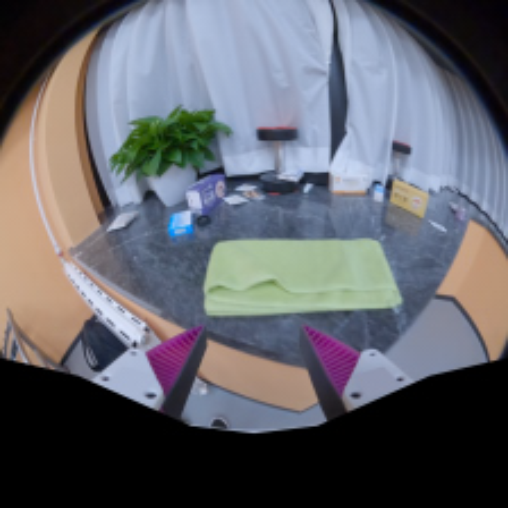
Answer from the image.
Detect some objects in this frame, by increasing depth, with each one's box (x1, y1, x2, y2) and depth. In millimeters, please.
green towel: [204, 240, 401, 315]; 353 mm
white power strip: [64, 261, 159, 349]; 466 mm
potted green plant: [109, 107, 231, 206]; 568 mm
blue box: [168, 211, 193, 238]; 572 mm
yellow box: [390, 179, 429, 218]; 578 mm
purple box: [186, 175, 227, 215]; 631 mm
small white bottle: [374, 184, 386, 202]; 671 mm
white packet: [277, 168, 304, 181]; 716 mm
white tissue box: [329, 172, 372, 195]; 718 mm
black round stand: [259, 172, 299, 195]; 743 mm

